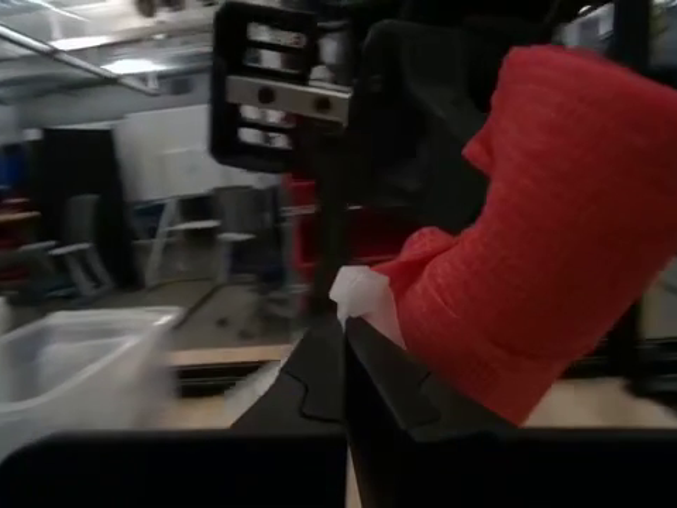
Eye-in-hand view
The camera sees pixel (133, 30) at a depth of 4.42 meters.
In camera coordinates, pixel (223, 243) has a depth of 3.19 meters.
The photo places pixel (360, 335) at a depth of 0.09 meters.
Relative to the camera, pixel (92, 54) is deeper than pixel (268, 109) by 4.50 meters.
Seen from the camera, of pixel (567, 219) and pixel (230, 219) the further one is pixel (230, 219).
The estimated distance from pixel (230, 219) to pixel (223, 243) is 0.29 meters.
